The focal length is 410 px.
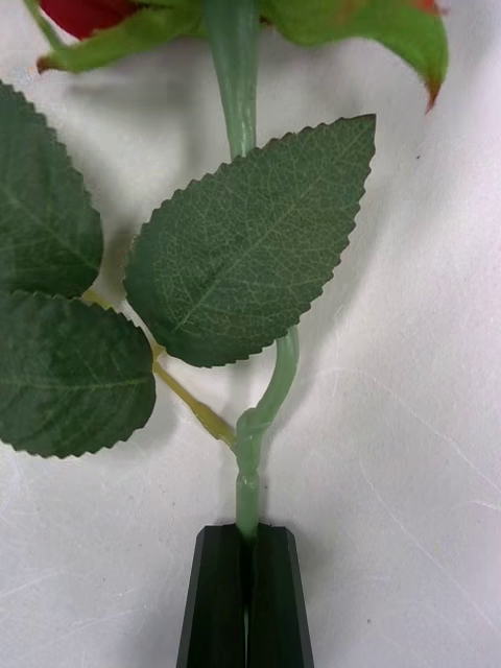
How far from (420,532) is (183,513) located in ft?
0.20

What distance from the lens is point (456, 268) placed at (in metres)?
0.10

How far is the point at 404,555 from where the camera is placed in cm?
10.3

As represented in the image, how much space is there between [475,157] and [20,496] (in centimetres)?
13.8

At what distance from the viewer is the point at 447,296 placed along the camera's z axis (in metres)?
0.10

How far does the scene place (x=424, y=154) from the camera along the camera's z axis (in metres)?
0.09

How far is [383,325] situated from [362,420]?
24 millimetres

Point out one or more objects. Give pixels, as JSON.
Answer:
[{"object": "serrated leaves", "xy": [251, 239]}]

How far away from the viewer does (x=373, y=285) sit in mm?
96

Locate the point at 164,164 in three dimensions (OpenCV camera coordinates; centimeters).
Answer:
(-2.0, -4.0, 9.5)

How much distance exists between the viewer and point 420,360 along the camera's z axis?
98 millimetres

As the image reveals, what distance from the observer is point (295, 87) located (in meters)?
0.09

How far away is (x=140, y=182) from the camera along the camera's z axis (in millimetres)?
95

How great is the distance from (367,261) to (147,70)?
6.7cm

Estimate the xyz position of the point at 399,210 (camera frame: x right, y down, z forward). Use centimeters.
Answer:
(3.5, -2.9, 9.4)
